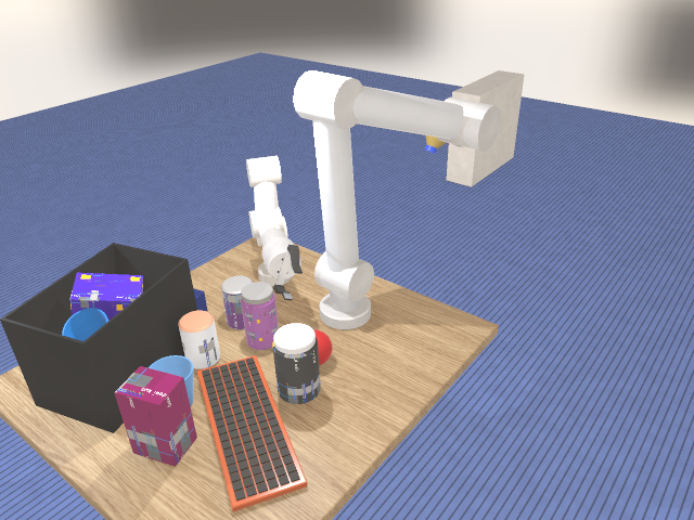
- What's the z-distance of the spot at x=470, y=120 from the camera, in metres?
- About 1.18 m.
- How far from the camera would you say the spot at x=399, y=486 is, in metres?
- About 1.80 m.
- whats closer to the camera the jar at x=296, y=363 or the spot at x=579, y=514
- The jar at x=296, y=363.
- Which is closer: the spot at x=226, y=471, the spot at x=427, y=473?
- The spot at x=226, y=471.
